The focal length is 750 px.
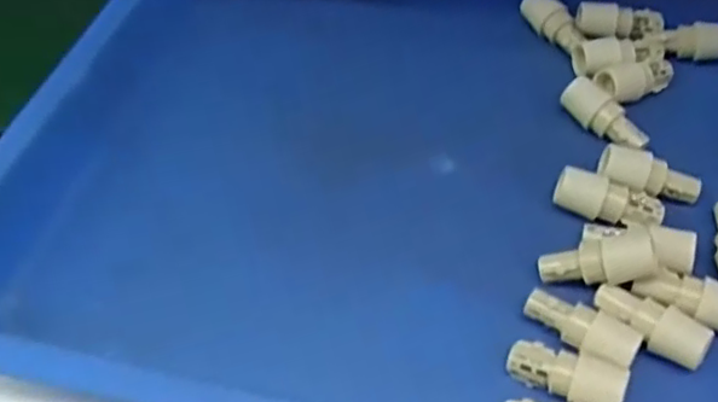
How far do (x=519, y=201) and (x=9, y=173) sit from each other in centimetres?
25.0

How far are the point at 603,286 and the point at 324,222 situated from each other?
14.9cm

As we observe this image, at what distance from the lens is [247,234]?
0.399 m

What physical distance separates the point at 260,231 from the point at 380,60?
0.414ft

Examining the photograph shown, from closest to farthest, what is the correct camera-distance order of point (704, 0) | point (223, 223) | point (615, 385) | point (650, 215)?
point (615, 385), point (650, 215), point (223, 223), point (704, 0)

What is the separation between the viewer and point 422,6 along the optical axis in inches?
18.58

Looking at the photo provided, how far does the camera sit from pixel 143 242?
1.270 feet

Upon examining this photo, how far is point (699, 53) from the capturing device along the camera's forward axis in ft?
1.442

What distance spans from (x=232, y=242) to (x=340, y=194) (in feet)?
0.200

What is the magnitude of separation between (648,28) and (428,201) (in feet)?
0.623

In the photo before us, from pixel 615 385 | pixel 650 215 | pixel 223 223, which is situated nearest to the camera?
pixel 615 385

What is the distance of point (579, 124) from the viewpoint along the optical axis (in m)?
0.416

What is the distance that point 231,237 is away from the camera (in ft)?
1.308

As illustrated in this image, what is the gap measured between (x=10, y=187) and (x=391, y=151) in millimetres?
187

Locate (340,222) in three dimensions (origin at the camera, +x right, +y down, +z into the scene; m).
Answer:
(-0.009, 0.012, 0.402)

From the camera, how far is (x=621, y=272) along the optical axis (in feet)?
1.088

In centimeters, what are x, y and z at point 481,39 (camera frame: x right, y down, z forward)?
(7.5, -9.8, 45.3)

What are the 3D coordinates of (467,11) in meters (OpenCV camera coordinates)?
(0.068, -0.119, 0.468)

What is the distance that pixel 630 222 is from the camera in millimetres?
366

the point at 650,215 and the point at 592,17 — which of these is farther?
the point at 592,17

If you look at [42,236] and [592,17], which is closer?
[42,236]

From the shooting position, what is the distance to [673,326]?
321mm

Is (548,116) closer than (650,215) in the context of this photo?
No
